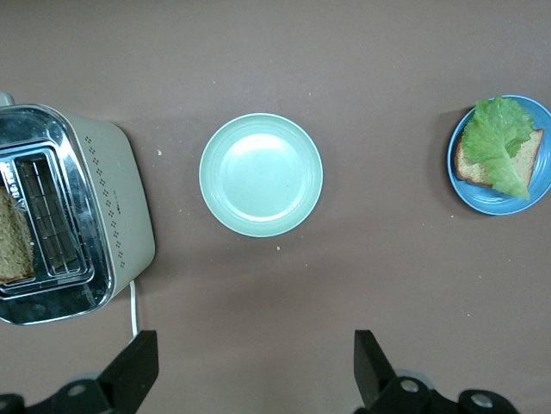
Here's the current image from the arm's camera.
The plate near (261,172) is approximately 20cm in width.
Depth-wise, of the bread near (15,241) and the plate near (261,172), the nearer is the bread.
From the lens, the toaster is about 37cm away.
